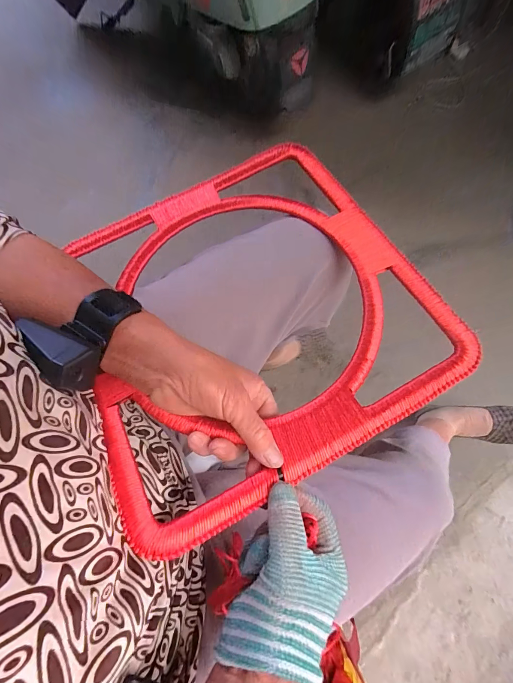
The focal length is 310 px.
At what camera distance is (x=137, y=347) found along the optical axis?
244 millimetres

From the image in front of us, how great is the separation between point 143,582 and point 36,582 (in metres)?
0.084

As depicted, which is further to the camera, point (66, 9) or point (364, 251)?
point (66, 9)

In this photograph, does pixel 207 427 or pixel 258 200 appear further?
pixel 258 200

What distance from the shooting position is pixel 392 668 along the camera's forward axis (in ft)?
2.082

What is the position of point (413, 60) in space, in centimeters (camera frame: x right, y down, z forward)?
(52.4, -94.0, 103.3)

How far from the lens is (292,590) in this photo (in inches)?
7.72

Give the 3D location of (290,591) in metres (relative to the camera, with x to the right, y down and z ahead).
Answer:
(0.022, 0.158, 0.196)

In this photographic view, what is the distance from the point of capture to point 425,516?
35.3 cm

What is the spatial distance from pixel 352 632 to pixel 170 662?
0.312 m

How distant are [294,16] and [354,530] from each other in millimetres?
1116

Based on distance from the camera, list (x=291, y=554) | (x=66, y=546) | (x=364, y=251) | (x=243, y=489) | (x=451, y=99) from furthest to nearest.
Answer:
(x=451, y=99) > (x=364, y=251) > (x=243, y=489) > (x=291, y=554) > (x=66, y=546)

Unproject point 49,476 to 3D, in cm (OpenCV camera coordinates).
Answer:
(-11.9, 7.8, 17.7)

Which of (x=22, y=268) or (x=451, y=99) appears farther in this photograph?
(x=451, y=99)

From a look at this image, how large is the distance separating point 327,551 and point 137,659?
5.72 inches

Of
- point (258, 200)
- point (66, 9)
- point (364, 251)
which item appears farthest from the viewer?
point (66, 9)

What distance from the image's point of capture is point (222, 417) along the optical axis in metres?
0.237

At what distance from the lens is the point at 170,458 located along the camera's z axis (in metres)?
0.298

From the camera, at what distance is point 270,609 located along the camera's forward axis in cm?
19.2

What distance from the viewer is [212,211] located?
1.194 feet

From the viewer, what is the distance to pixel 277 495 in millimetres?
229

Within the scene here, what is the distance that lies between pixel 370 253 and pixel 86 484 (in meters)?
0.316

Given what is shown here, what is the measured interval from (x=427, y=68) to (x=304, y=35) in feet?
2.012
